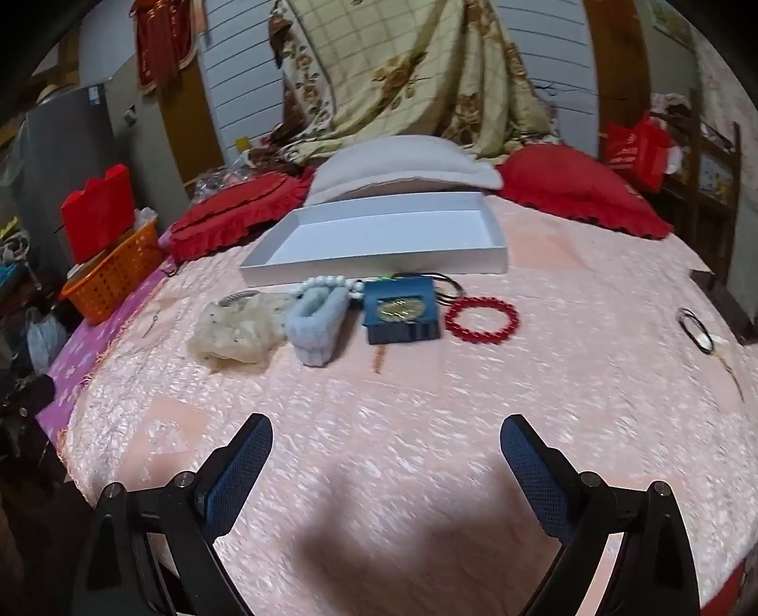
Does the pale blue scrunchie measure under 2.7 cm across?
no
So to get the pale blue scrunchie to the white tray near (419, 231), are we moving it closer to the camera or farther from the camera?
farther
